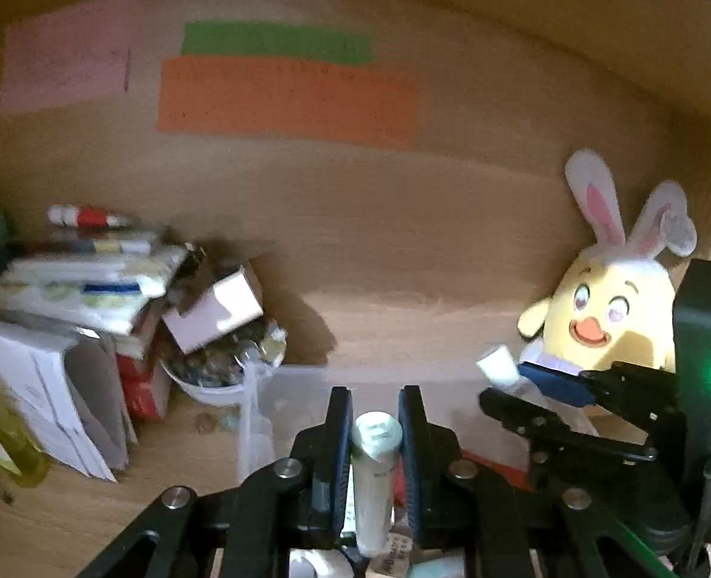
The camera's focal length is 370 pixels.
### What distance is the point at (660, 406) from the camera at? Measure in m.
0.139 m

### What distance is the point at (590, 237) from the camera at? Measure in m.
0.371 m

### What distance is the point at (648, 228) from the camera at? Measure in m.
0.296 m

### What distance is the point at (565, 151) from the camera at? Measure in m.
0.308 m

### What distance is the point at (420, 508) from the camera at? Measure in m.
0.067 m

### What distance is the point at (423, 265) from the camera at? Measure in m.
0.354 m

